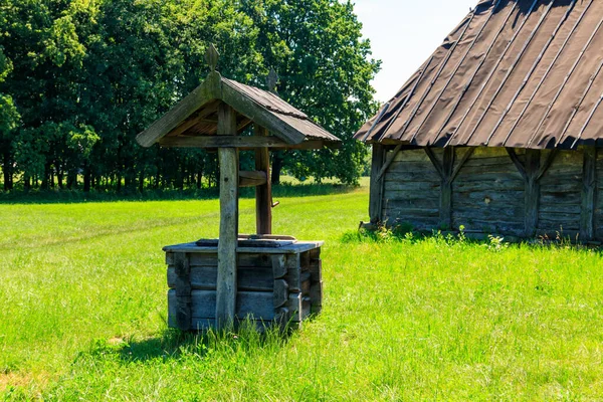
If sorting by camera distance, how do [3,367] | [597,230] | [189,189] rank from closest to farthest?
[3,367]
[597,230]
[189,189]

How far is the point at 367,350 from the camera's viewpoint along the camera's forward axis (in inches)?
238

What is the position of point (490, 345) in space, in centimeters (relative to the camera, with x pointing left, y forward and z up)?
(-194, 605, -148)

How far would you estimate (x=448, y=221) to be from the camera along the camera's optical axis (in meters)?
14.3

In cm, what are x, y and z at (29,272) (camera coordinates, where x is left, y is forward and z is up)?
(513, 1116, -136)

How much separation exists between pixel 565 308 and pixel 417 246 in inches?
187

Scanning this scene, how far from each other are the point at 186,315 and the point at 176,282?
1.28 ft

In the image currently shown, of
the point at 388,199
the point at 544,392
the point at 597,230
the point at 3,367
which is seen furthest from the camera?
the point at 388,199

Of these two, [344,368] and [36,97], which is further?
[36,97]

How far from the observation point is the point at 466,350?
5.86 m

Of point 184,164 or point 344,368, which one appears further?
point 184,164

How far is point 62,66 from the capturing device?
35.2 m

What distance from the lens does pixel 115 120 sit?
117ft

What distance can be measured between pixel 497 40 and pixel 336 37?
29.2m

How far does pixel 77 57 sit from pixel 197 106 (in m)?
30.3

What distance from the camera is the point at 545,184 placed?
13.0 metres

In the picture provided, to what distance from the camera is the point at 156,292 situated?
9.11 m

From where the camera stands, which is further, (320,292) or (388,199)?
(388,199)

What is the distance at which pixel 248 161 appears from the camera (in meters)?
40.3

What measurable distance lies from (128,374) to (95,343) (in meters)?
0.99

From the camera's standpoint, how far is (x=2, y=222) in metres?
20.9

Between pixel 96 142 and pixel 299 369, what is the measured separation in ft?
112

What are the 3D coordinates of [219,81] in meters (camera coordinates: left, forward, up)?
(0.92, 6.64, 1.34)
